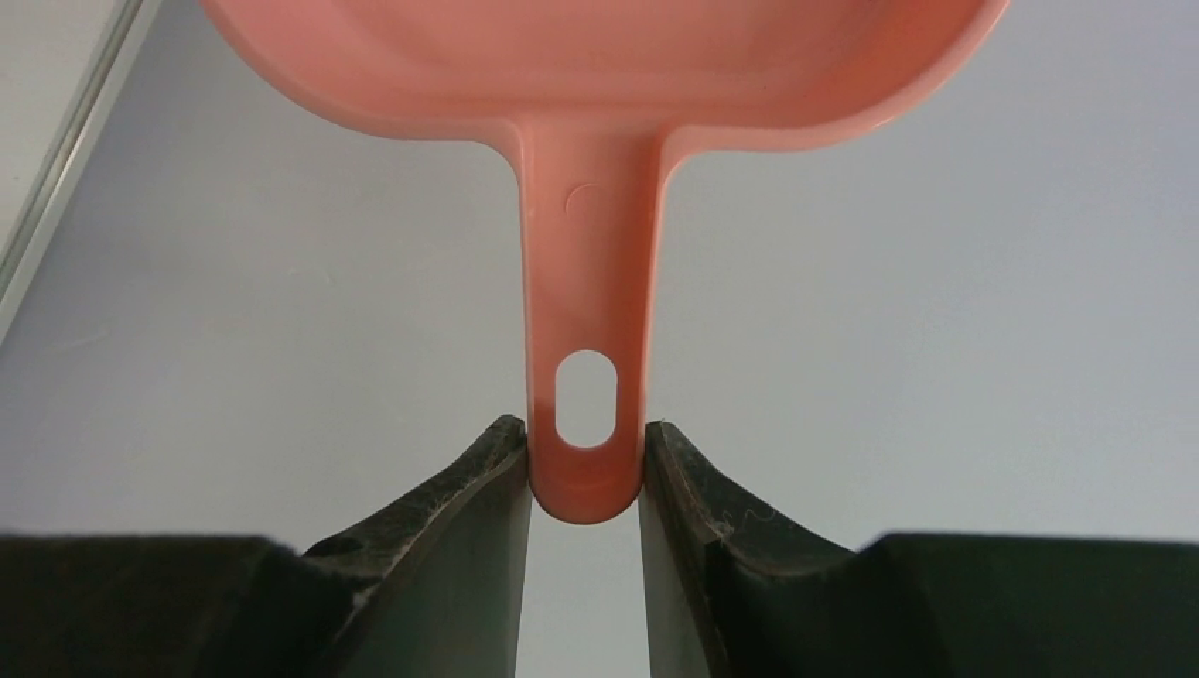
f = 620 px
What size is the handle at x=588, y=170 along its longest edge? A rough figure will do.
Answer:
8 centimeters.
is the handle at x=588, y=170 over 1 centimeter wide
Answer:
Yes.
